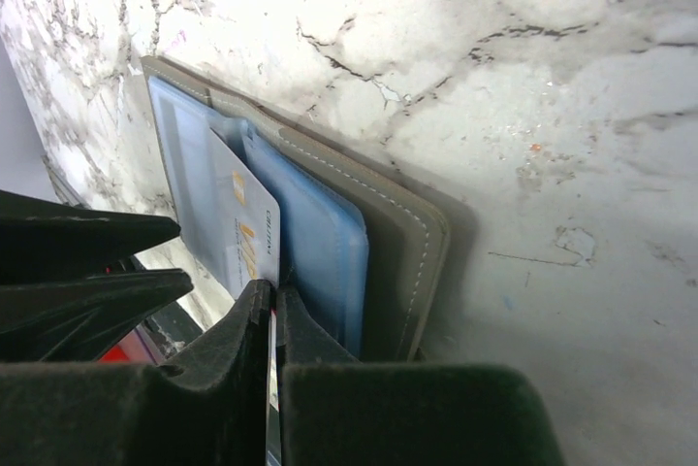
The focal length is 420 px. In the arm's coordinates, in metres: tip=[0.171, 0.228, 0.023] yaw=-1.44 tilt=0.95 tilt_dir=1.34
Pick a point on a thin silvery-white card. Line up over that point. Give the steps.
Thin silvery-white card: pixel (249, 208)
Where the gripper would land: (304, 274)
Error right in the picture: about -0.011 m
Error up in the picture: about 0.028 m
Picture right, in the arm's axes = (cos(yaw), sin(yaw)) = (cos(-1.44), sin(-1.44)) = (0.130, -0.991)
Picture up, in the arm's axes = (-sin(yaw), cos(yaw)) = (0.991, 0.130)
Move = error right * picture right + error up * picture up = -0.011 * (0.130, -0.991) + 0.028 * (0.991, 0.130) = (0.026, 0.015) m
Target = tip + move = (0.171, 0.228) + (0.026, 0.015) = (0.197, 0.243) m
Distance to move = sqrt(0.026^2 + 0.015^2) = 0.030 m
Lined up before moving (within 0.02 m)? 0.030 >= 0.02, so no
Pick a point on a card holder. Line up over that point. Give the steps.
Card holder: pixel (406, 223)
Where the gripper would land: (304, 274)
Error right in the picture: about 0.045 m
Error up in the picture: about 0.046 m
Picture right, in the arm's axes = (cos(yaw), sin(yaw)) = (cos(-1.44), sin(-1.44)) = (0.130, -0.991)
Picture up, in the arm's axes = (-sin(yaw), cos(yaw)) = (0.991, 0.130)
Move = error right * picture right + error up * picture up = 0.045 * (0.130, -0.991) + 0.046 * (0.991, 0.130) = (0.051, -0.039) m
Target = tip + move = (0.171, 0.228) + (0.051, -0.039) = (0.222, 0.189) m
Distance to move = sqrt(0.051^2 + (-0.039)^2) = 0.064 m
Lined up before moving (within 0.02 m)? 0.064 >= 0.02, so no
